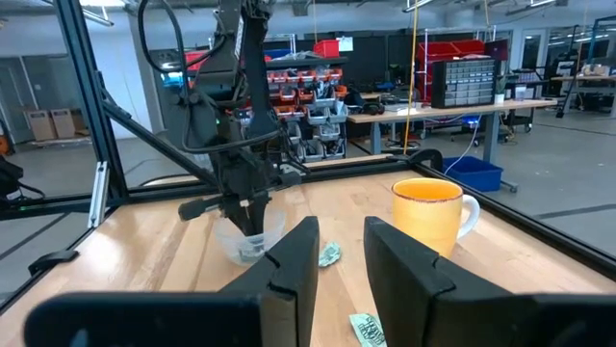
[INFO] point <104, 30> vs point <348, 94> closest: Point <348, 94>
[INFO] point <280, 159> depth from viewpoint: 0.8 meters
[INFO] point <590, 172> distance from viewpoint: 3.3 meters
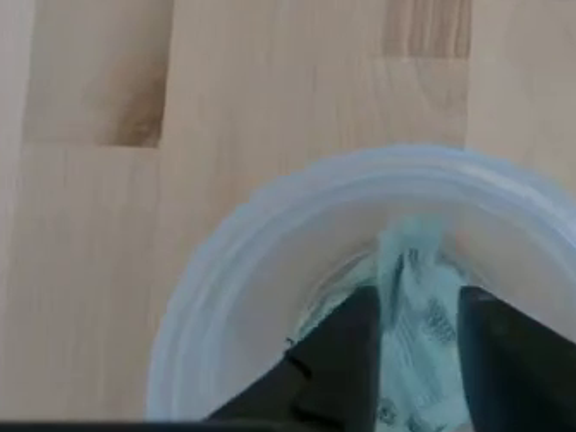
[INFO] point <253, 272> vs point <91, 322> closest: Point <253, 272>
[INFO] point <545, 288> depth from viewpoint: 0.1 meters
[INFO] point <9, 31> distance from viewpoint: 0.2 meters
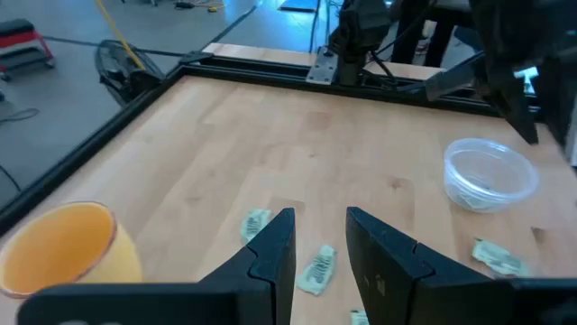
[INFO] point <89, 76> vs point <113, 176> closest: Point <113, 176>
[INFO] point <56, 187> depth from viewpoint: 0.4 meters
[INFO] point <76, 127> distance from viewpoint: 2.0 meters
